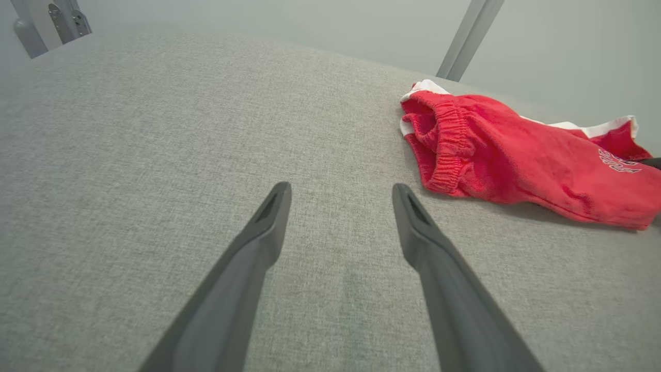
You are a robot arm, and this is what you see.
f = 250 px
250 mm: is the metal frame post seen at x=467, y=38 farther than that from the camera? yes
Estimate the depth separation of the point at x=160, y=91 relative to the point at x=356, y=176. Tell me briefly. 31 mm farther.
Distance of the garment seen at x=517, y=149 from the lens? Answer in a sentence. It's 179 mm away.
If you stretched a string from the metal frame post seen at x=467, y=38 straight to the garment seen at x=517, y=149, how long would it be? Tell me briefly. Estimated: 581 mm.
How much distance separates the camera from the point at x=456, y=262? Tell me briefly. Looks like 69 mm.
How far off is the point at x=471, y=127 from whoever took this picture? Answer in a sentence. It's 189 mm away.
